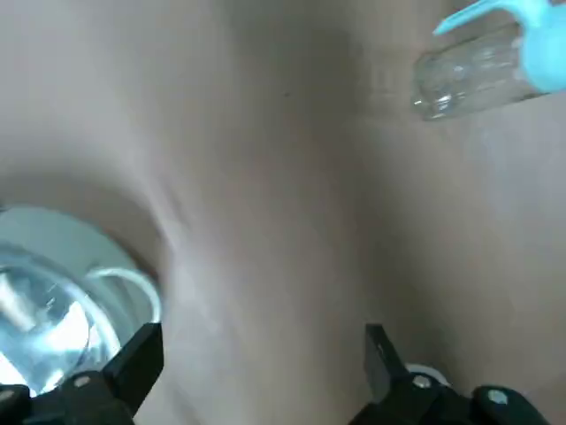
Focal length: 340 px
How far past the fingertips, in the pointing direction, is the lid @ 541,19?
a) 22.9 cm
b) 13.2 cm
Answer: b) 13.2 cm
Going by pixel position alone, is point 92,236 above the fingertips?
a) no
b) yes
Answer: b) yes
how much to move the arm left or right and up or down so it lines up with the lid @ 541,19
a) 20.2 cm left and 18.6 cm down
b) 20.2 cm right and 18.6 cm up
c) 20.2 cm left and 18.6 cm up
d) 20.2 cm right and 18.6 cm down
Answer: b) 20.2 cm right and 18.6 cm up
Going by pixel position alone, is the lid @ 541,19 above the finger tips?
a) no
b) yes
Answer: b) yes
